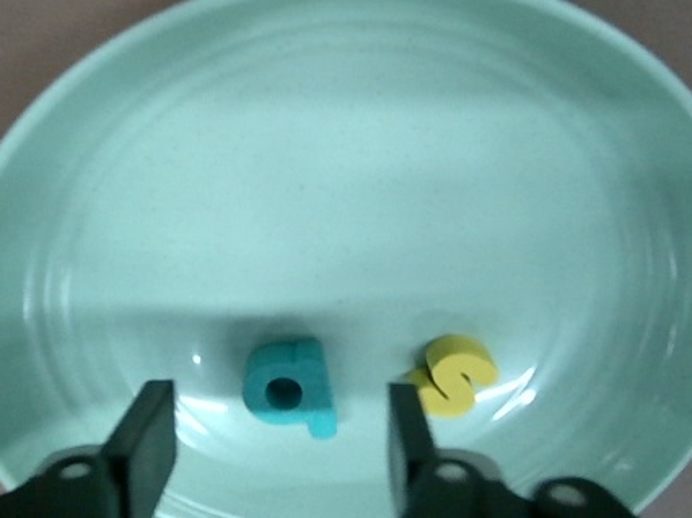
Which way is the green plate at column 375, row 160 from the fingertips, left or right, and how far? Answer in millimetres.

right 23

From the hand camera, give the green plate's vertical offset from the gripper centerline. Answer in millimetres.

up 67

